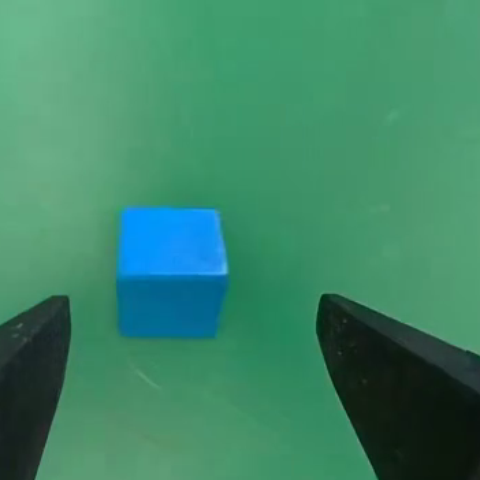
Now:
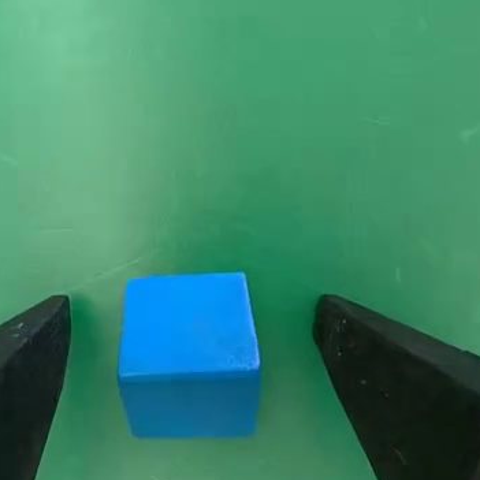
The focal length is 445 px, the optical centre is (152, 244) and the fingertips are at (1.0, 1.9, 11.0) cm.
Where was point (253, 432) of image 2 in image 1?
[219, 333]
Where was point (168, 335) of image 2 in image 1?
[155, 245]
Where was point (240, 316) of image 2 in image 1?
[212, 239]
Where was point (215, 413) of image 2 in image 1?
[187, 310]
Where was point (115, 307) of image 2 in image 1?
[109, 229]
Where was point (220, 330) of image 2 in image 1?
[197, 248]
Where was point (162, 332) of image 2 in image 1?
[150, 243]
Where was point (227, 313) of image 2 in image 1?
[203, 237]
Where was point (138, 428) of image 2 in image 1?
[128, 325]
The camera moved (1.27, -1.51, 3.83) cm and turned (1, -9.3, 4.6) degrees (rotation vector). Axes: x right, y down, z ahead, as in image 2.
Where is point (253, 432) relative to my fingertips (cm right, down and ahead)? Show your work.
Same point in image 1: (219, 333)
Lens distortion: small
Without the rotation = (219, 333) rotated by (-1, 9.3, -4.6) degrees = (303, 336)
Shift in y = 336 - 432 = -96 px
Pixels from centre = 336 - 244 = 92 px
Depth = (focal length * move down - pixels from centre * move ahead) / shift = (445 * (-1.51) - 92 * 3.83) / (-96) = (-671.95 - 352.36) / (-96) = -1024.31 / (-96) = 10.7 cm
Right of the camera = (x - centre x) * depth / focal length = (253 - 152) * 10.7 / 445 = 2.4 cm
Down from the camera = (y - centre y) * depth / focal length = (432 - 244) * 10.7 / 445 = 4.5 cm
From the fingertips = (right, down, depth) - fingertips = (2.4, 4.5, 10.7) - (1.0, 1.9, 11.0) = (1.4, 2.6, -0.3) cm
Between the fingers? no
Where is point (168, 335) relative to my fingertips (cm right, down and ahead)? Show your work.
Same point in image 1: (155, 245)
Lens distortion: small
Without the rotation = (155, 245) rotated by (-1, 9.3, -4.6) degrees = (228, 250)
Shift in y = 250 - 335 = -85 px
Pixels from centre = 250 - 244 = 6 px
Depth = (focal length * move down - pixels from centre * move ahead) / shift = (445 * (-1.51) - 6 * 3.83) / (-85) = (-671.95 - 22.98) / (-85) = -694.93 / (-85) = 8.2 cm
Right of the camera = (x - centre x) * depth / focal length = (168 - 152) * 8.2 / 445 = 0.3 cm
Down from the camera = (y - centre y) * depth / focal length = (335 - 244) * 8.2 / 445 = 1.7 cm
From the fingertips = (right, down, depth) - fingertips = (0.3, 1.7, 8.2) - (1.0, 1.9, 11.0) = (-0.7, -0.2, -2.8) cm
Between the fingers? maybe
